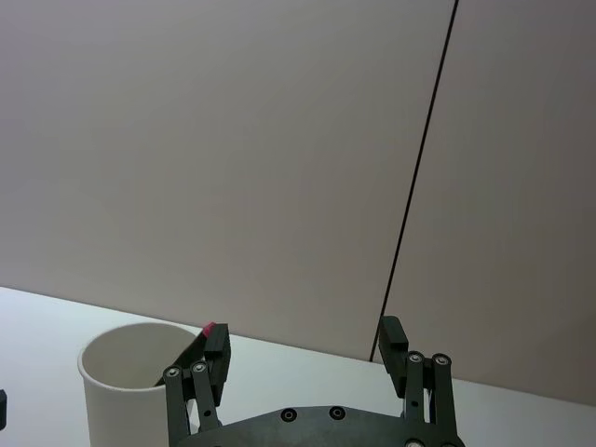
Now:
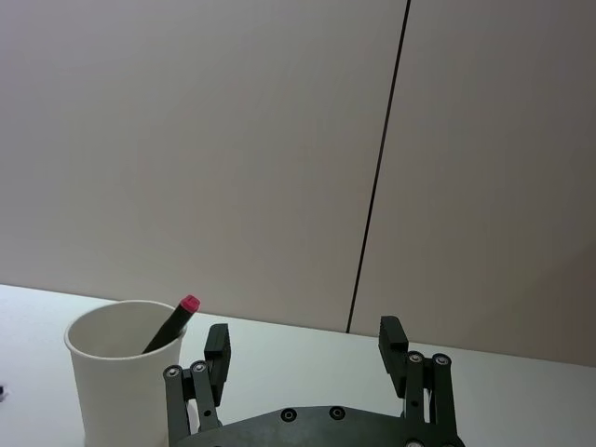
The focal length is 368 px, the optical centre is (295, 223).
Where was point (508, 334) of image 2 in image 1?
[546, 374]
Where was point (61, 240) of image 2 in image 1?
[80, 250]
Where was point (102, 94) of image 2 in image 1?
[130, 104]
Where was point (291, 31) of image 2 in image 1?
[326, 45]
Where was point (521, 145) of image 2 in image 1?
[568, 172]
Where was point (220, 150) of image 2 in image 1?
[246, 165]
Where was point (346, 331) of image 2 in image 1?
[369, 359]
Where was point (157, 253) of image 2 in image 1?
[176, 268]
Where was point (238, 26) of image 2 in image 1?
[272, 39]
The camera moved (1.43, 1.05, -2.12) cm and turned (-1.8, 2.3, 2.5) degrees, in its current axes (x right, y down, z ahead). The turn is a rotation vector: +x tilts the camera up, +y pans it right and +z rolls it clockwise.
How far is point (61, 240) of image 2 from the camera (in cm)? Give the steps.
Same point in image 1: (80, 250)
Lens distortion: small
Corrected for the turn = (80, 250) rotated by (1.8, -2.3, -2.5) degrees = (61, 249)
Shift in y = 249 - 240 = 9 px, too small to triangulate
Depth ≈ 52.0 cm
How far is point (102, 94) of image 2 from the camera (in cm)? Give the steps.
Same point in image 1: (130, 104)
Lens distortion: small
Corrected for the turn = (130, 104) rotated by (1.8, -2.3, -2.5) degrees = (105, 97)
Shift in x = 105 - 102 = 3 px, too small to triangulate
Depth ≈ 46.2 cm
